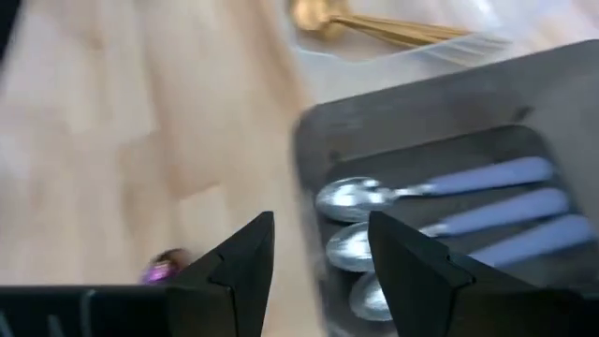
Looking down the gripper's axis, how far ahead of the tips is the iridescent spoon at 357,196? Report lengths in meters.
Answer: 0.113
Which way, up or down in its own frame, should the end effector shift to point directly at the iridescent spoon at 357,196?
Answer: down
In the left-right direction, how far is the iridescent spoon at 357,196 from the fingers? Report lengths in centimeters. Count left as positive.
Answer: -3.5
